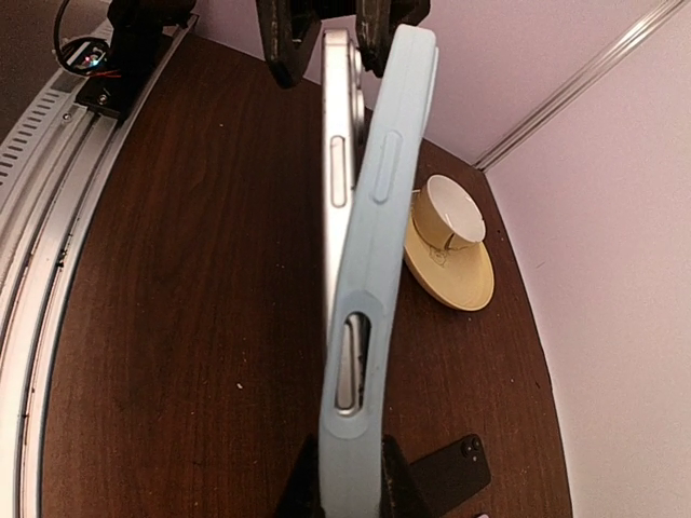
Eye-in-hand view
From the lens, the spot at x=307, y=471 is about 6.6 cm away.
From the lens, the spot at x=71, y=160 is about 27.9 cm away.
From the lens, the spot at x=204, y=474 is about 23.1 cm away.
From the lens, the spot at x=94, y=188 is about 28.3 cm away.
From the lens, the spot at x=342, y=362 is about 6.4 cm away.
From the lens, the spot at x=133, y=77 is about 35.5 cm away.
The camera's distance to the spot at x=527, y=39 comes out to 57.8 cm.
